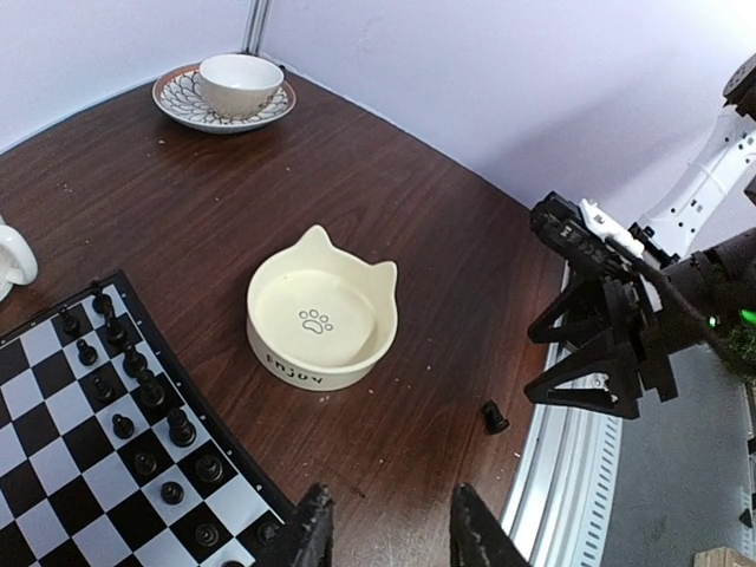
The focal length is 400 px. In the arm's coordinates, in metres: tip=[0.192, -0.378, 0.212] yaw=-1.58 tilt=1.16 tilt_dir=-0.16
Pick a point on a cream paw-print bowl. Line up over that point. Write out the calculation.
Cream paw-print bowl: at (321, 306)
Where the gripper would land: (298, 545)
Error right in the image: about -0.005 m, ignoring height (the point only appears right of the landing spot because of the viewpoint)
Error up in the image: about 0.202 m
Image right, in the arm's axes = (cos(yaw), sin(yaw)) = (cos(-1.58), sin(-1.58)) = (-0.009, -1.000)
Image up, in the arm's axes = (-sin(yaw), cos(yaw)) = (1.000, -0.009)
Move = error right * image right + error up * image up = -0.005 * (-0.009, -1.000) + 0.202 * (1.000, -0.009) = (0.202, 0.003) m
New position = tip + move = (0.192, -0.378) + (0.202, 0.003) = (0.394, -0.375) m
Length of the move = sqrt(0.202^2 + 0.003^2) = 0.202 m
Already lined up (within 0.02 m)? 0.202 >= 0.02, so no
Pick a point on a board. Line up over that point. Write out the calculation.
Board: at (79, 504)
Where the gripper would land: (298, 545)
Error right in the image: about -0.153 m
Error up in the image: about -0.009 m, ignoring height (the point only appears above the landing spot because of the viewpoint)
Image right, in the arm's axes = (cos(yaw), sin(yaw)) = (cos(-1.58), sin(-1.58)) = (-0.009, -1.000)
Image up, in the arm's axes = (-sin(yaw), cos(yaw)) = (1.000, -0.009)
Move = error right * image right + error up * image up = -0.153 * (-0.009, -1.000) + (-0.009) * (1.000, -0.009) = (-0.008, 0.153) m
New position = tip + move = (0.192, -0.378) + (-0.008, 0.153) = (0.184, -0.225) m
Length of the move = sqrt((-0.008)^2 + 0.153^2) = 0.153 m
Already lined up (within 0.02 m)? 0.153 >= 0.02, so no
